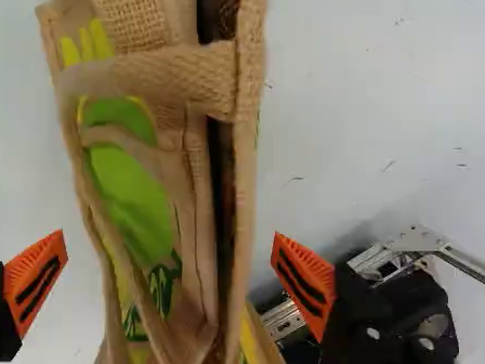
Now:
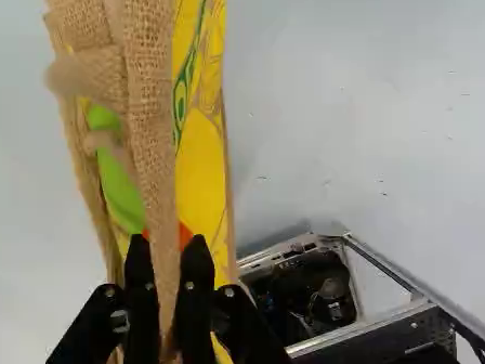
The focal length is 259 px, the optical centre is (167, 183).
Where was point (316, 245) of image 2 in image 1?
[396, 265]
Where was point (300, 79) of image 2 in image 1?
[335, 15]
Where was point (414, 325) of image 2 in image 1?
out of view
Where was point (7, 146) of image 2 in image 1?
out of view
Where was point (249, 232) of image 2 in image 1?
hidden
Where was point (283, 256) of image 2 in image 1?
hidden
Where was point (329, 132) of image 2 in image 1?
[386, 92]
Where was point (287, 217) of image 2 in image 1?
[337, 224]
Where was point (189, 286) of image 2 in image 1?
on the gripper
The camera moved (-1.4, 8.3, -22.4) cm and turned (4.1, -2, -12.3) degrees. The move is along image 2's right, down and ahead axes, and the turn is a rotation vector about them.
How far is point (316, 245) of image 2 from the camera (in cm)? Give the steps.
Match in image 1: (396, 265)
Lens distortion: small
Without the rotation = (396, 265) rotated by (-4.1, 2, 12.3) degrees = (394, 340)
Shift in y = 340 - 245 = 95 px
Pixels from centre = 340 - 183 = 157 px
Depth = (focal length * move down - pixels from centre * move ahead) / shift = (259 * 8.3 - 157 * (-22.4)) / 95 = (2149.7 - (-3516.8)) / 95 = 5666.5 / 95 = 59.6 cm
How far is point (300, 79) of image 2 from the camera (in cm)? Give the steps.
Match in image 1: (335, 15)
Lens distortion: small
Without the rotation = (335, 15) rotated by (-4.1, 2, 12.3) degrees = (371, 76)
Shift in x = 371 - 300 = 71 px
Pixels from centre = 371 - 167 = 204 px
Depth = (focal length * move right - pixels from centre * move ahead) / shift = (259 * (-1.4) - 204 * (-22.4)) / 71 = (-362.6 - (-4569.6)) / 71 = 4207 / 71 = 59.3 cm
